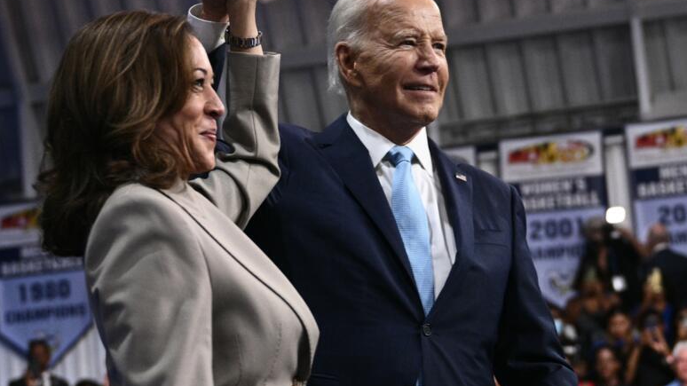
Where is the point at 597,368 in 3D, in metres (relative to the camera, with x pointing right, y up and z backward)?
(1.75, -1.21, -8.91)

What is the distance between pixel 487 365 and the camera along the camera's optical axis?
9.22ft

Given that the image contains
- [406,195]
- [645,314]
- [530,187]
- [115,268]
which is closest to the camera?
[115,268]

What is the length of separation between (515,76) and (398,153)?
10722mm

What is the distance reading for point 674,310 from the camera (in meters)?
10.1

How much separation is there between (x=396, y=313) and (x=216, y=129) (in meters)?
0.74

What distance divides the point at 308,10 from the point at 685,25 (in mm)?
3902

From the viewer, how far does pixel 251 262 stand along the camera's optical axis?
209cm

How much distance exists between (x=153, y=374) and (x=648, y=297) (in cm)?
883

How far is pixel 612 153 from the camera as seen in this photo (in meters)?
12.2

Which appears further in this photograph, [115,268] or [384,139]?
[384,139]

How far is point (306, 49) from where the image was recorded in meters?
13.7

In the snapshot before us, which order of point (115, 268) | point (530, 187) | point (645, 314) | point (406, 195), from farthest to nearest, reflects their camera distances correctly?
point (530, 187)
point (645, 314)
point (406, 195)
point (115, 268)

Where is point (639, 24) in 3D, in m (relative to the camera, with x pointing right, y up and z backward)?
(2.97, 1.69, -12.95)

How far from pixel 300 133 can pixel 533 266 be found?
616mm

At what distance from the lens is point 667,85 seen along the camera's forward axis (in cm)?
1308

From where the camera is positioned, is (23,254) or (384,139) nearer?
(384,139)

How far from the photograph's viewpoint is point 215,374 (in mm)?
1988

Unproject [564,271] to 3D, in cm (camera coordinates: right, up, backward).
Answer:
(204, -72, -1192)

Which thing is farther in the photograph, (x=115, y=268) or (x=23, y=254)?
(x=23, y=254)

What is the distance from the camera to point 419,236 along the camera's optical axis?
2818 mm

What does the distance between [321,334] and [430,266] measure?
287 mm

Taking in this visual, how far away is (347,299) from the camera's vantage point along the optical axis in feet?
8.86
